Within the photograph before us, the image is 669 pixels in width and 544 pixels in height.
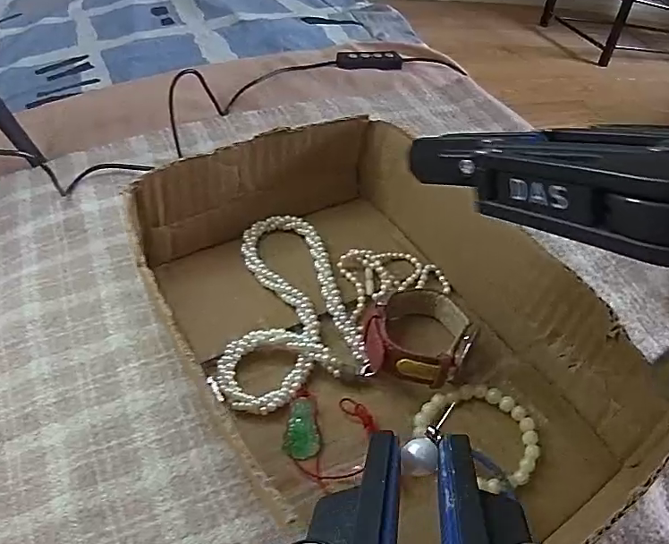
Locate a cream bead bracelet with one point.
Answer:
(503, 426)

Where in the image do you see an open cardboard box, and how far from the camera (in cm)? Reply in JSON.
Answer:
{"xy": [601, 318], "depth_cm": 24.5}

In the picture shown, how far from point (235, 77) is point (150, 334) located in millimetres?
303

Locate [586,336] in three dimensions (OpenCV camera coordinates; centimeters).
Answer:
(12.5, 3.2, 25.4)

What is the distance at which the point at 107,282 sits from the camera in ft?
1.014

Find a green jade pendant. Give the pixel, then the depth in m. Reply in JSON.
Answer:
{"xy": [303, 430], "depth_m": 0.245}

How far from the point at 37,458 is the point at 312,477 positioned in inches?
5.37

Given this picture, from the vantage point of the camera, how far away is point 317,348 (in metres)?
0.266

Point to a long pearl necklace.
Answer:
(293, 295)

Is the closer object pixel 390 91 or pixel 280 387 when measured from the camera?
pixel 280 387

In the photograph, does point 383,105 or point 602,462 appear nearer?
point 602,462

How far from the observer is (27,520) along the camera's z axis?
20.7cm

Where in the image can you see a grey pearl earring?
(419, 457)

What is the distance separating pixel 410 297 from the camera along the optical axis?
11.68 inches

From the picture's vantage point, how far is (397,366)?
0.255 m

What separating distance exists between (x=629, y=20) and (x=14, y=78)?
229.7cm

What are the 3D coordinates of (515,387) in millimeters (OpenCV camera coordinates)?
(93, 60, 271)

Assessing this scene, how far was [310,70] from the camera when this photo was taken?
51.5cm

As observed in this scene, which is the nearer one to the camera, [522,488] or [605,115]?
[522,488]

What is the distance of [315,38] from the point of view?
621 millimetres

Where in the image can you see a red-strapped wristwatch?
(422, 336)

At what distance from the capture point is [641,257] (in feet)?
0.345

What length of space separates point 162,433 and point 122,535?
5.4 centimetres
